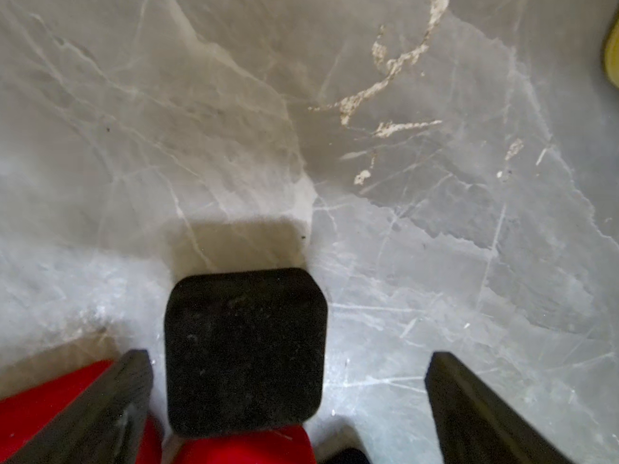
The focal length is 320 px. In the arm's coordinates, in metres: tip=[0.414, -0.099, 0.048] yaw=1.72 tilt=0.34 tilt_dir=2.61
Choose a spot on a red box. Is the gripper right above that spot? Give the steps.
Red box: at (239, 461)
Where the gripper would land: (272, 326)
Gap right in the image ≈ -0.013 m
Gap up in the image ≈ -0.056 m
Image right, in the arm's axes = (cos(yaw), sin(yaw)) = (cos(1.72), sin(1.72)) = (-0.149, 0.989)
Image up, in the arm's axes = (-sin(yaw), cos(yaw)) = (-0.989, -0.149)
Move = gap right * image right + gap up * image up = -0.013 * (-0.149, 0.989) + (-0.056) * (-0.989, -0.149) = (0.057, -0.005) m
New position = tip + move = (0.414, -0.099) + (0.057, -0.005) = (0.471, -0.104) m
Length of the move = sqrt(0.057^2 + (-0.005)^2) = 0.057 m
Lined up (within 0.02 m)? 0.057 >= 0.02, so no
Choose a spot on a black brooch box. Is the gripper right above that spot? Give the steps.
Black brooch box: at (243, 352)
Where the gripper would land: (272, 326)
Gap right in the image ≈ -0.011 m
Gap up in the image ≈ -0.010 m
Image right, in the arm's axes = (cos(yaw), sin(yaw)) = (cos(1.72), sin(1.72)) = (-0.149, 0.989)
Image up, in the arm's axes = (-sin(yaw), cos(yaw)) = (-0.989, -0.149)
Move = gap right * image right + gap up * image up = -0.011 * (-0.149, 0.989) + (-0.010) * (-0.989, -0.149) = (0.012, -0.009) m
New position = tip + move = (0.414, -0.099) + (0.012, -0.009) = (0.426, -0.108) m
Length of the move = sqrt(0.012^2 + (-0.009)^2) = 0.015 m
Lined up (within 0.02 m)? 0.015 < 0.02, so yes
